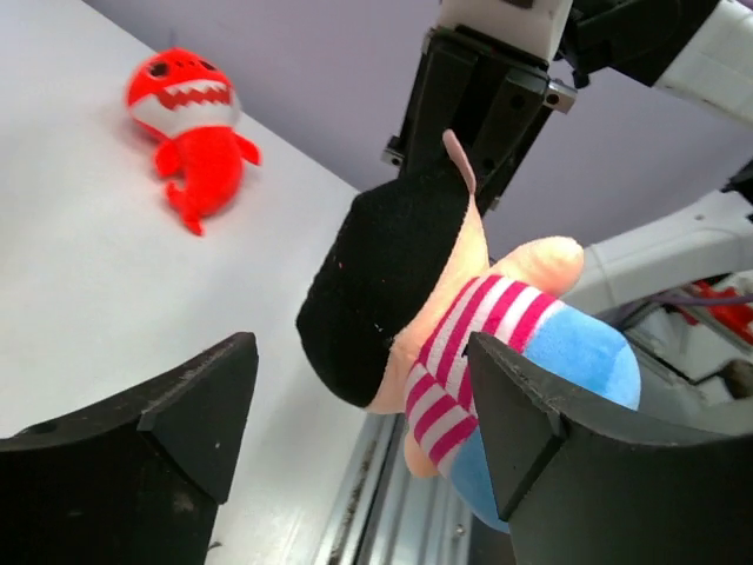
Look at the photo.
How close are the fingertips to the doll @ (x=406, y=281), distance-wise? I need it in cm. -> 4.1 centimetres
